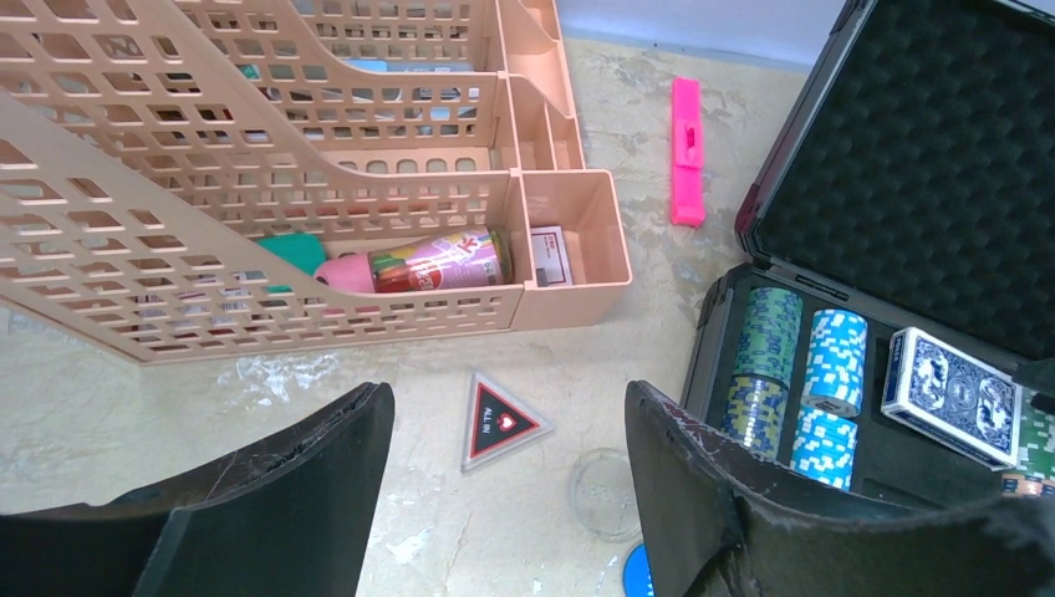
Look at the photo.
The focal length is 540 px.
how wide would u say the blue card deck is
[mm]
95 mm
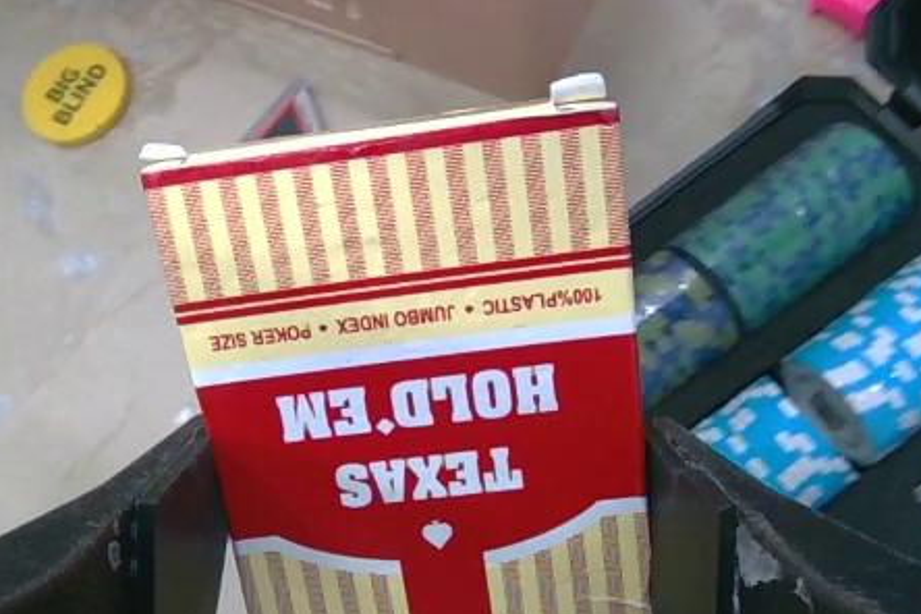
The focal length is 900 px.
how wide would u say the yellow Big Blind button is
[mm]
49 mm
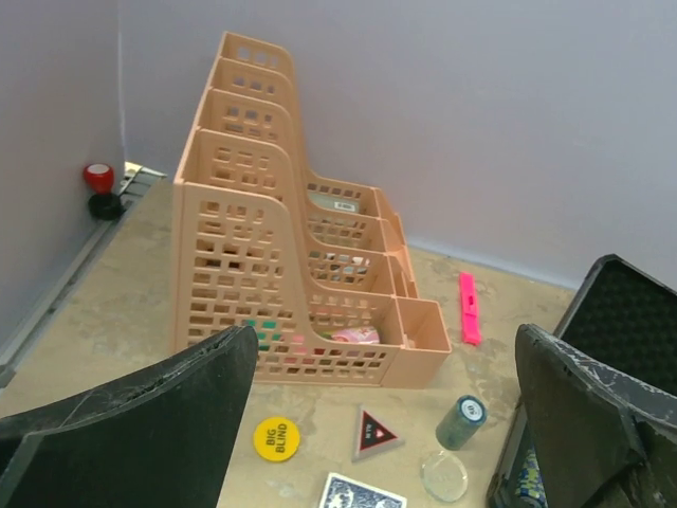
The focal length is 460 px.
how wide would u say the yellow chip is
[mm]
49 mm
